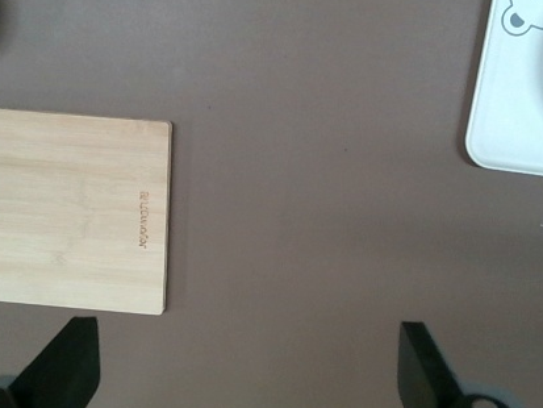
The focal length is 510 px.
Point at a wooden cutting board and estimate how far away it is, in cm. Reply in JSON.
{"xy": [59, 196], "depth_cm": 60.2}
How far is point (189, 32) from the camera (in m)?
0.583
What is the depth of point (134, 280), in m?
0.619
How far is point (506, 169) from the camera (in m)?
0.597
